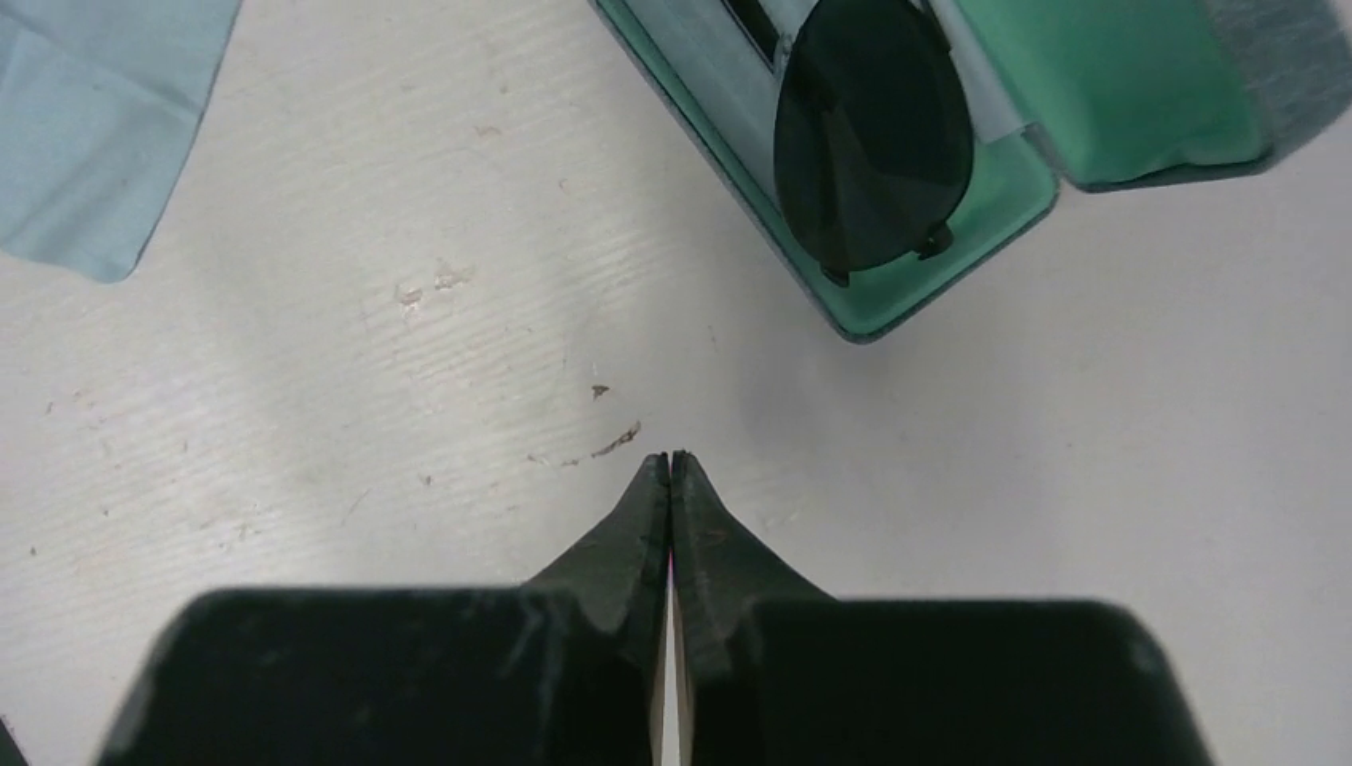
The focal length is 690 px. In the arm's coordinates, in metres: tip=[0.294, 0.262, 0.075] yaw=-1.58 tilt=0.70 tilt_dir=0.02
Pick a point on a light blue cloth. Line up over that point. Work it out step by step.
Light blue cloth: at (110, 63)
Where the gripper would land: (664, 409)
Gap right in the image: about -0.152 m
Gap up in the image: about 0.096 m
Image right, in the arm's axes = (cos(yaw), sin(yaw)) = (cos(-1.58), sin(-1.58)) = (-0.009, -1.000)
Image up, in the arm's axes = (-sin(yaw), cos(yaw)) = (1.000, -0.009)
Move = gap right * image right + gap up * image up = -0.152 * (-0.009, -1.000) + 0.096 * (1.000, -0.009) = (0.097, 0.151) m
Goal = tip + move = (0.294, 0.262) + (0.097, 0.151) = (0.391, 0.413) m
Distance to move = sqrt(0.097^2 + 0.151^2) = 0.179 m
Lined up already (within 0.02 m)? 0.179 >= 0.02, so no
